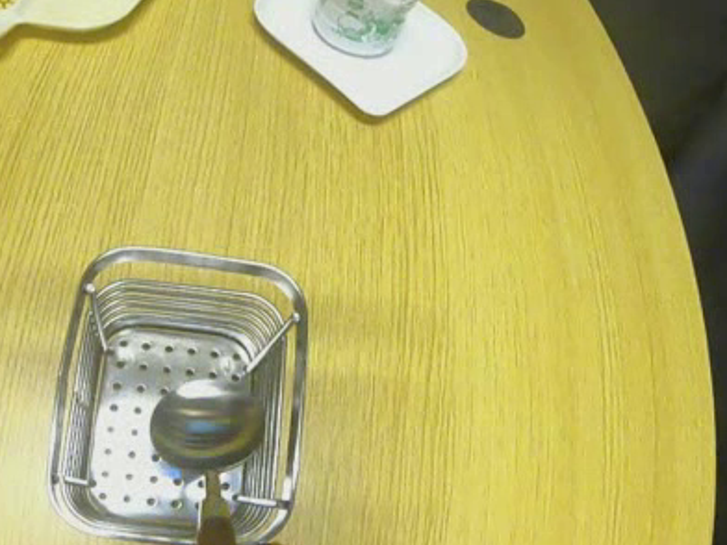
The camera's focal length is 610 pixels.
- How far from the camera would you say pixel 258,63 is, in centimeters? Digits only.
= 39.4
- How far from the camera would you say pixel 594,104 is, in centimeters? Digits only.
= 50.3
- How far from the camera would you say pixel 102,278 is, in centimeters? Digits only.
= 28.9
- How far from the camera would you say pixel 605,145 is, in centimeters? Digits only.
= 47.9
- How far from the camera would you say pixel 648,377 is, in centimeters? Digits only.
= 38.1
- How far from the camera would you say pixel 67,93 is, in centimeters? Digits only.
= 33.4
